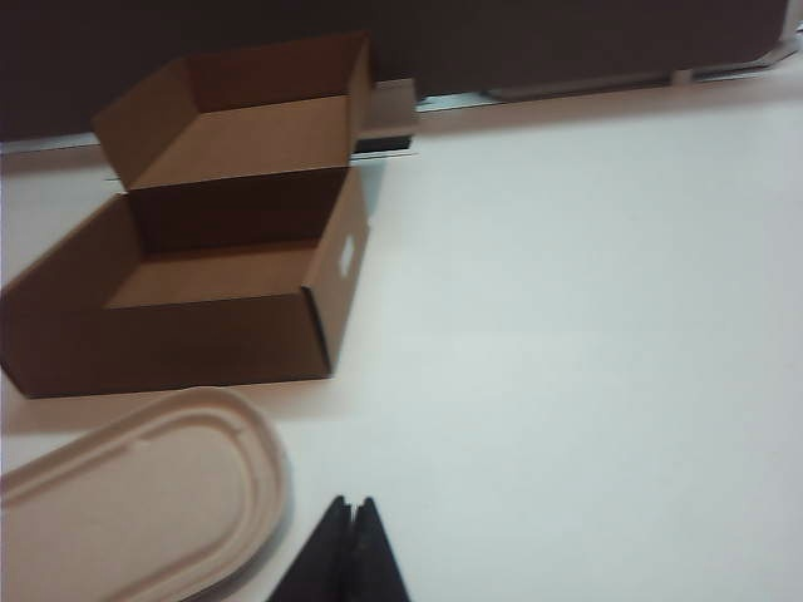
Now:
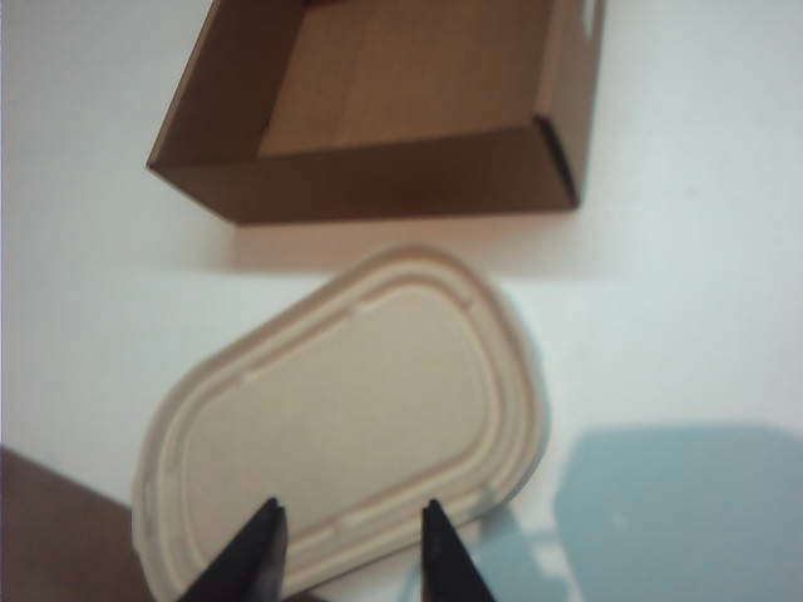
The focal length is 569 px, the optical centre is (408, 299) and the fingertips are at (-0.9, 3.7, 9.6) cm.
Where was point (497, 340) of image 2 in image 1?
[258, 453]
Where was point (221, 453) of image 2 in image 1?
out of view
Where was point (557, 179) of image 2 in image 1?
[314, 339]
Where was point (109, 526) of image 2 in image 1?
out of view
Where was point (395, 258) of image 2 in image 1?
[179, 405]
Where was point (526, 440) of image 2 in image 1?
[268, 526]
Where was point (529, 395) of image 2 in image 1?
[278, 492]
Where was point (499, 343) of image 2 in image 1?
[260, 455]
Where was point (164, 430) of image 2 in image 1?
out of view
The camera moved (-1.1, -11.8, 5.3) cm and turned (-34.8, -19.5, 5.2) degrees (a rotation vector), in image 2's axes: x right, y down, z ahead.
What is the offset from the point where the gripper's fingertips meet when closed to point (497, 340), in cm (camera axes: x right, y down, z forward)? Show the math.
Match in image 1: (258, 453)
Lens distortion: small
With the camera's turn undone = (258, 453) rotated by (34.8, 19.5, -5.2) degrees = (458, 97)
Disparity in y = 97 - 340 = -243 px
Pixels from centre = 97 - 299 = -202 px
Depth = (focal length · move down - pixels from centre · move ahead) / disparity = (569 · (-11.8) - (-202) · 5.3) / (-243) = (-6714.2 - (-1070.6)) / (-243) = -5643.6 / (-243) = 23.2 cm
Right of the camera = (x - centre x) · depth / focal length = (497 - 408) · 23.2 / 569 = 3.6 cm
Down from the camera = (y - centre y) · depth / focal length = (340 - 299) · 23.2 / 569 = 1.7 cm
Offset = (right, down, depth) - fingertips = (3.6, 1.7, 23.2) - (-0.9, 3.7, 9.6) = (4.5, -2.0, 13.6) cm
Would the fingertips close on that exact spot? no
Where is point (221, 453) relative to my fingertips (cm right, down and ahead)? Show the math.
Match in image 1: out of view, so can't triangulate
Depth by eye ≈ 27.5 cm
Right of the camera = (x - centre x) · depth / focal length = (221 - 408) · 27.5 / 569 = -9.0 cm
Down from the camera = (y - centre y) · depth / focal length = (453 - 299) · 27.5 / 569 = 7.4 cm
Offset = (right, down, depth) - fingertips = (-9.0, 7.4, 27.5) - (-0.9, 3.7, 9.6) = (-8.1, 3.7, 17.9) cm
Would the fingertips close on that exact spot? no
